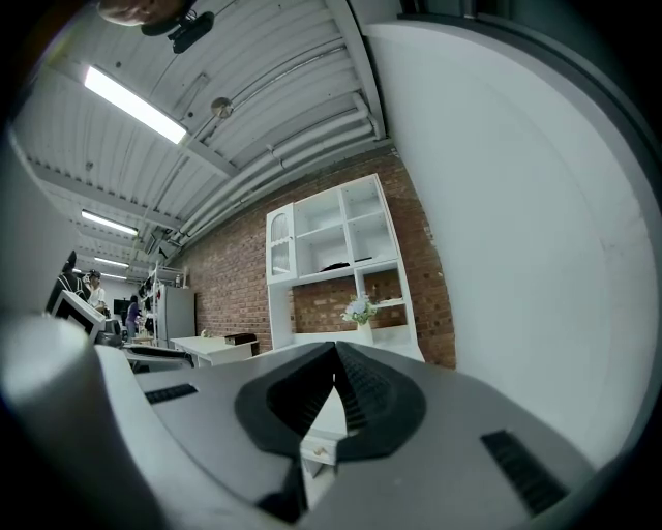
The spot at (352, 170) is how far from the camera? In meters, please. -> 1.45
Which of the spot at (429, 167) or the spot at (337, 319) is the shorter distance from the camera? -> spot at (429, 167)
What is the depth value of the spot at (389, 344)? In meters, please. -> 0.85
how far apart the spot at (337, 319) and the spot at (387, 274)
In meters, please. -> 0.53
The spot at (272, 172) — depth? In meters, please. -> 1.51
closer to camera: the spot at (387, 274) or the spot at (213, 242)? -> spot at (387, 274)
